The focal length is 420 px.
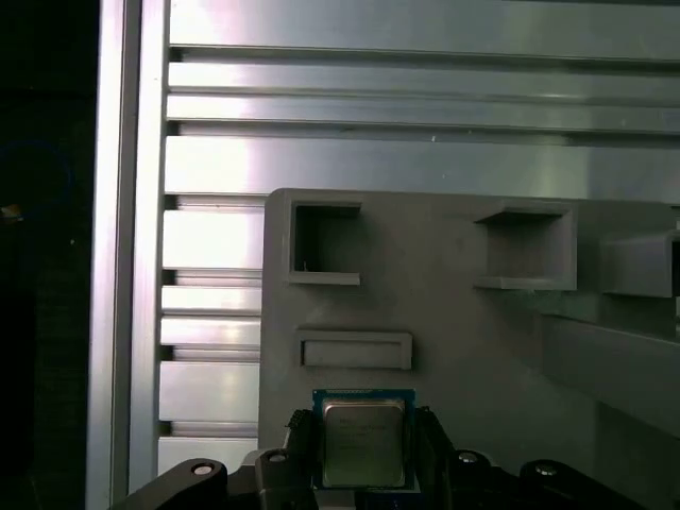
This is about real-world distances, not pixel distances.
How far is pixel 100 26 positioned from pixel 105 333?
0.165 m

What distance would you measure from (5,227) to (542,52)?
1.274 metres

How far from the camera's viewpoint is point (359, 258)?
21.7cm

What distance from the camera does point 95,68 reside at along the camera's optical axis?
106.5 centimetres

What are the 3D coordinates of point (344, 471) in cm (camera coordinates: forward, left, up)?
(14.6, -0.2, -7.4)

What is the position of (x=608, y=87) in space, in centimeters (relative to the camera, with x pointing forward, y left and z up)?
(22.8, -14.7, 9.5)

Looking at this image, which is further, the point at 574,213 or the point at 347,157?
the point at 347,157

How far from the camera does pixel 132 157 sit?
0.736 feet

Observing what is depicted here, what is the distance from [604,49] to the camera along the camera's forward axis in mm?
228

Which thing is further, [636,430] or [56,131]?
[56,131]

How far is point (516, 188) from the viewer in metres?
0.225

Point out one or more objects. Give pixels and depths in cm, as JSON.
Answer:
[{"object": "cpu", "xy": [362, 442], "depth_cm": 14.6}]

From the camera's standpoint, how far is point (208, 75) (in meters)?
0.225

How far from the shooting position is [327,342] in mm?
206

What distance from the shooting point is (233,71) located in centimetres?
22.5

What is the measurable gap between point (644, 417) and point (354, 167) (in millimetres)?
163

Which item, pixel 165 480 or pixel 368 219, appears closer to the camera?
pixel 165 480

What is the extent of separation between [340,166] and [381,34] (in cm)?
7.6
